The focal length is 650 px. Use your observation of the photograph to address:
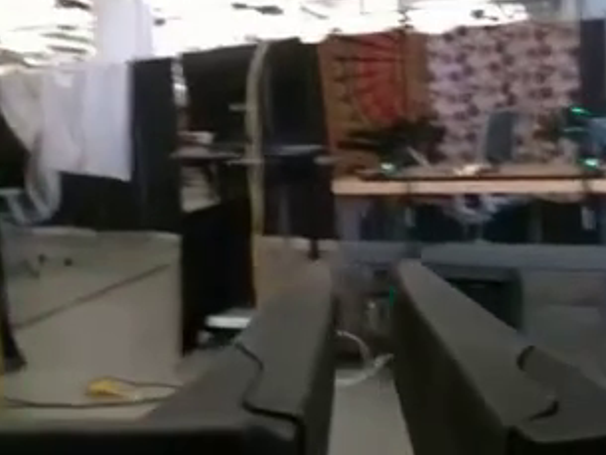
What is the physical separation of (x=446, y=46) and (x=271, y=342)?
406.5 cm

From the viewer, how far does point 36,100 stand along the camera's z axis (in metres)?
4.915

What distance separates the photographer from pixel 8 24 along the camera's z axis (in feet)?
14.968

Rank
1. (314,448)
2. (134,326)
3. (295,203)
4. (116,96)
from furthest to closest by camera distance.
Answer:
1. (116,96)
2. (134,326)
3. (295,203)
4. (314,448)

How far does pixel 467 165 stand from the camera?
3208 mm

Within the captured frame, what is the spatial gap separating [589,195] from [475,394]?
9.690 ft

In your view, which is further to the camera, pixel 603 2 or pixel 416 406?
pixel 603 2

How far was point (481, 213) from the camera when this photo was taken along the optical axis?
300.3 centimetres

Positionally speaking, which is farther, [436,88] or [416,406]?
[436,88]

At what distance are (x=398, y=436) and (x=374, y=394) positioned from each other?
1.223 feet

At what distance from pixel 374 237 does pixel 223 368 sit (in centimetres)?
306.6

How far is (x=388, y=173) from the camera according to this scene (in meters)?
3.163

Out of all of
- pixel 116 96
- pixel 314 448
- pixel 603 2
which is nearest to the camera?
pixel 314 448

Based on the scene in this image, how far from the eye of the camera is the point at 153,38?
4684 mm

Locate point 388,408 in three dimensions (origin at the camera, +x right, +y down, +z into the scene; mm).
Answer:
(338, 711, 2583)

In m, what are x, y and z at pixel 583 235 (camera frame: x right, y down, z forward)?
(1.246, 0.033, 2.846)

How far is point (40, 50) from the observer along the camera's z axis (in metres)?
4.623

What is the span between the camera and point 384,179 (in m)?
2.981

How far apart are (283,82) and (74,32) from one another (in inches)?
89.15

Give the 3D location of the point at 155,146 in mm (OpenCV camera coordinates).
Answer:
(-1183, -659, 5124)

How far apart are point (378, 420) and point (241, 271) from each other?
1.260 m

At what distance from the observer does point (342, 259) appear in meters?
3.190

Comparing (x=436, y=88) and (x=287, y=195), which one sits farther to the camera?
(x=436, y=88)
